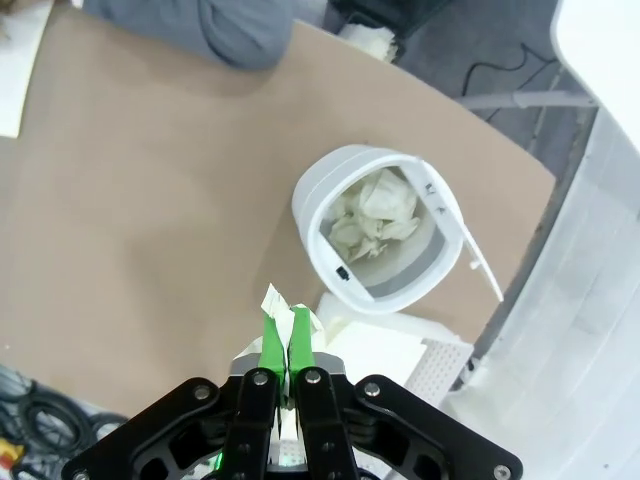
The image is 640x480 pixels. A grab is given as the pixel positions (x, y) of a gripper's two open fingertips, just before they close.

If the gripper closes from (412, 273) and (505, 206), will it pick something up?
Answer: Yes

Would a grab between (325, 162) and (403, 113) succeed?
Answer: No

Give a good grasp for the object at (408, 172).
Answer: [[422, 308], [511, 218]]

